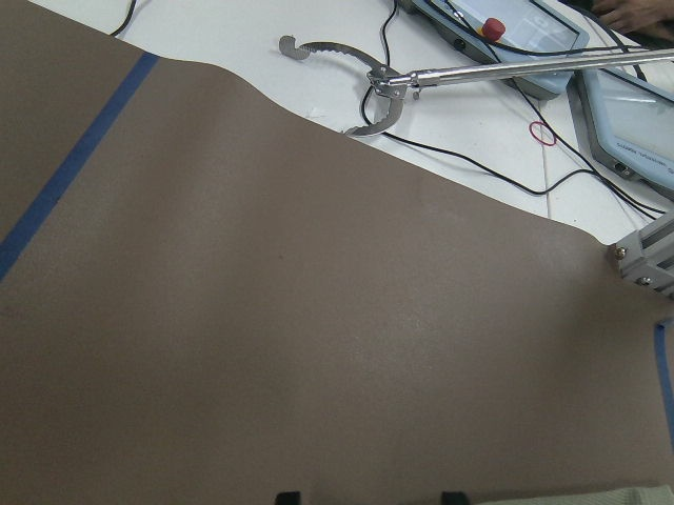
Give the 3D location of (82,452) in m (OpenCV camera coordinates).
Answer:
(-0.102, 0.079, 0.196)

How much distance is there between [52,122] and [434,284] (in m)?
0.239

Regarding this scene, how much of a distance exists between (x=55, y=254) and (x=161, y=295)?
0.173 ft

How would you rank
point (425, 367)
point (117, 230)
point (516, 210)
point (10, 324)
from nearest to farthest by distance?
point (10, 324) → point (117, 230) → point (425, 367) → point (516, 210)

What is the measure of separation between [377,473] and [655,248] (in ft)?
0.845

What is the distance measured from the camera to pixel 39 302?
0.719ft

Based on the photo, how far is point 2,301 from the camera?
0.214 meters

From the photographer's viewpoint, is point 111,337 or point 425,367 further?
point 425,367

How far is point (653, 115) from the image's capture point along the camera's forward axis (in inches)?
29.03

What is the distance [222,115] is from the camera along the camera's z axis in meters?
0.315

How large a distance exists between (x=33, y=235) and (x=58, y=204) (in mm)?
21

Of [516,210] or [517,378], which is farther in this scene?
[516,210]

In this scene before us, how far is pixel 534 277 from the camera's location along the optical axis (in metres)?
0.340

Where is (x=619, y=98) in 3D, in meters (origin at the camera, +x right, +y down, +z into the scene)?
(0.422, -0.235, 0.730)

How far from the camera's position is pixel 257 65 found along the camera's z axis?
0.514 metres

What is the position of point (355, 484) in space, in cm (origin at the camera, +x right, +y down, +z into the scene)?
(0.8, 10.6, 22.5)

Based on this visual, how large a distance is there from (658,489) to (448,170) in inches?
13.72

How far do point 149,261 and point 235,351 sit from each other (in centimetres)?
6.4

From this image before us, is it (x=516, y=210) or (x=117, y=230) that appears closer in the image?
(x=117, y=230)

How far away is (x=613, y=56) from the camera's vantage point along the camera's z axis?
696 mm

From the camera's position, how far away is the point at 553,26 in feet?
2.484

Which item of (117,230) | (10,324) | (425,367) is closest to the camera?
(10,324)

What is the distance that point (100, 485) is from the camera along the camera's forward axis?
193 millimetres
